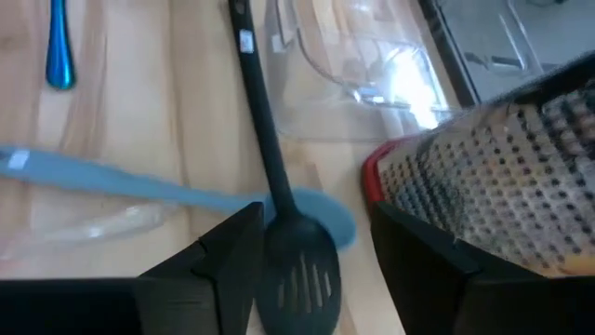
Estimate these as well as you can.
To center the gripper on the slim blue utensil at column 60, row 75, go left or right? Left
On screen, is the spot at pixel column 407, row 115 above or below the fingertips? Above
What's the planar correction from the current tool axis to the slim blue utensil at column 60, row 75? 7.8 inches to the left, 1.6 inches up
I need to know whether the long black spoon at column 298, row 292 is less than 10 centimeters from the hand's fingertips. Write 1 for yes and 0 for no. 0
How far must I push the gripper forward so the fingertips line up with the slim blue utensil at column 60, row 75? 6.0 inches
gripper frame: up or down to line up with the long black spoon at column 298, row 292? Down
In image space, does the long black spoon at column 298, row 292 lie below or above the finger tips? Below
